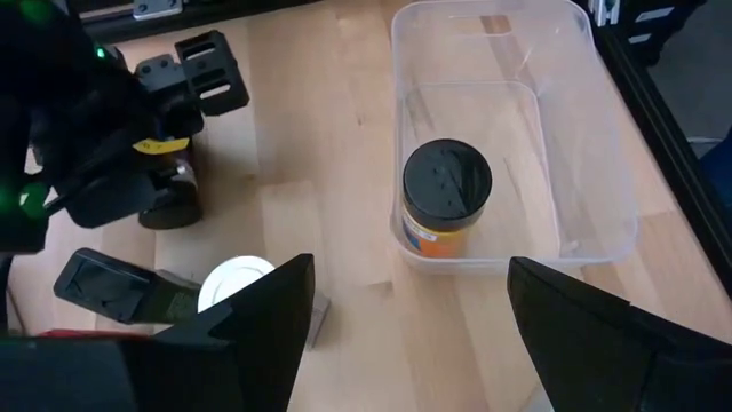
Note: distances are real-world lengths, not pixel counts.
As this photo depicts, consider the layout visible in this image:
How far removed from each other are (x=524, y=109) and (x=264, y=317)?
12.63 inches

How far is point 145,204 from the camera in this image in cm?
21.2

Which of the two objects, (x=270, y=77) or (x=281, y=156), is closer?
(x=281, y=156)

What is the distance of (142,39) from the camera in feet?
1.275

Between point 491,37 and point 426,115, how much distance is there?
0.109 m

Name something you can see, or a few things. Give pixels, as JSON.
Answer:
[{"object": "white-lidded jar", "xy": [233, 280]}, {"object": "clear tray", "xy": [595, 172]}]

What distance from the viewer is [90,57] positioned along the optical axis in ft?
0.635

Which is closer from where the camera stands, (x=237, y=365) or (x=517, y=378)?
(x=237, y=365)

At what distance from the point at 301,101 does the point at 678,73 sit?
1.437m

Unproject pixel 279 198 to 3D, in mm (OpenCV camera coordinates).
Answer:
(-76, -10, 315)

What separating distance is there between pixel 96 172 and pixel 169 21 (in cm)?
26.0

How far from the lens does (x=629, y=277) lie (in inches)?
10.69

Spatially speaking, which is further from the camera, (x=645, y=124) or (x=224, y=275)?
(x=645, y=124)

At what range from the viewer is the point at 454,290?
278 mm

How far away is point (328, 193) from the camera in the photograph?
0.313 meters

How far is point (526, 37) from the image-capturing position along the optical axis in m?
0.354

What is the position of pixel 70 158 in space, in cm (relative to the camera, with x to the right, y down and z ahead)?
(-15.4, -2.7, 18.9)

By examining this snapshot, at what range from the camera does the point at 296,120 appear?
13.41 inches
